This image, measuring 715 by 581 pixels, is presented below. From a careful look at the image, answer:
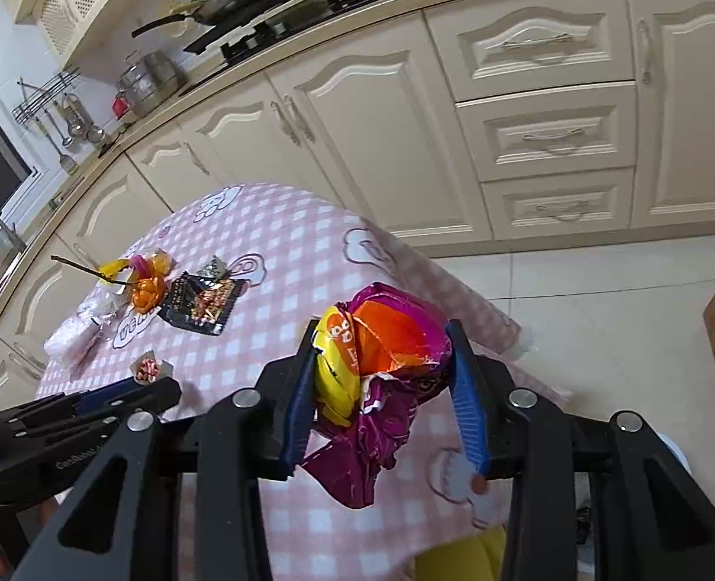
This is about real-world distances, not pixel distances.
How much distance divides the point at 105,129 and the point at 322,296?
6.571 ft

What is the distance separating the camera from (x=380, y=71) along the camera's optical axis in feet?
2.184

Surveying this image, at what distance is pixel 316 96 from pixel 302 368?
2.689 feet

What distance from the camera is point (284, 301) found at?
25.6cm

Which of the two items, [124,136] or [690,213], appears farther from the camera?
[124,136]

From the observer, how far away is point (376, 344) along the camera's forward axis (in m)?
0.109

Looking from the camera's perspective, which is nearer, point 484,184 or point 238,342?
point 238,342

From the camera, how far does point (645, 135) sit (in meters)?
0.560

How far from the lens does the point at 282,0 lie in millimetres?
865

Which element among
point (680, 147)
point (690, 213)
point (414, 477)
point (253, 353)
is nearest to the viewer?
point (414, 477)

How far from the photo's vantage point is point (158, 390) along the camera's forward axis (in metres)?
0.186

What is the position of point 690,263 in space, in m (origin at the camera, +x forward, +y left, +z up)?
(0.704, -0.923, 0.033)

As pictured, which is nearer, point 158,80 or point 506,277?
point 506,277

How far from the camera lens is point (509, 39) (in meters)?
0.521

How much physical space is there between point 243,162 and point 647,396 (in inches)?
49.69

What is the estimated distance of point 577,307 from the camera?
0.842 metres

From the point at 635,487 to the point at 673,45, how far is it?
79.8 centimetres

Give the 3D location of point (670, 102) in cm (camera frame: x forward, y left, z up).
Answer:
(47.0, -64.8, 36.4)

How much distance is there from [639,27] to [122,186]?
1.633 m

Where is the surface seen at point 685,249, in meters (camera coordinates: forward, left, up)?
(0.730, -0.932, 0.075)

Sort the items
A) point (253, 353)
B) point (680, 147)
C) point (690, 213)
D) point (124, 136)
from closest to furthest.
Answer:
point (253, 353) → point (680, 147) → point (690, 213) → point (124, 136)

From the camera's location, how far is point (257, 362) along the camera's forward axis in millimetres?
232

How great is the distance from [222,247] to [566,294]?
87.5 cm
